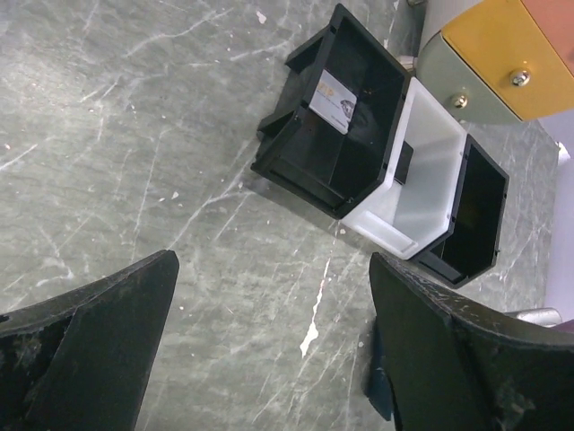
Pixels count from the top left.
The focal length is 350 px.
<question>Which is farther from the spot the photo was taken from, point (193, 382) or point (32, 84)?</question>
<answer>point (193, 382)</answer>
<question>Which is farther from the spot the photo was taken from, point (160, 217) or point (459, 43)?</question>
<answer>point (459, 43)</answer>
<question>Which is farther from the spot the photo was taken from, point (236, 291) or point (127, 245)?</question>
<answer>point (236, 291)</answer>
<question>Camera distance of point (191, 289)? (Unit: centimetres)</question>
<answer>32.3</answer>
<question>Please give distance of point (236, 291) from point (191, 289). (Unit: centimetres)</question>
<answer>4.6</answer>
